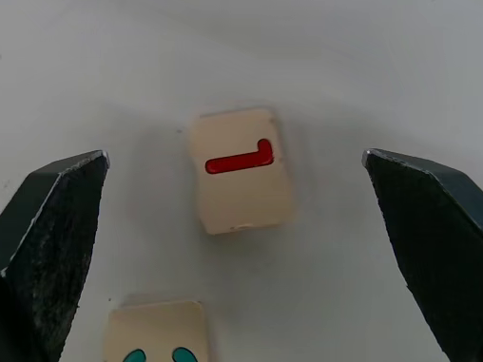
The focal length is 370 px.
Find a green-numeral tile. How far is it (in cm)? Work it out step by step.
Location: (155, 336)
Opposite edges: (105, 334), (209, 334)
Size in pixels = 209 - 105 = 104 px
True size ≈ 2.9 cm
Distance from the camera = focal length · true size / size in pixels = 370 · 2.9 / 104 = 10.3 cm
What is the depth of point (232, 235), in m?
0.110
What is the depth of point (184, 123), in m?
0.123
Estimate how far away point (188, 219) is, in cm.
11.2
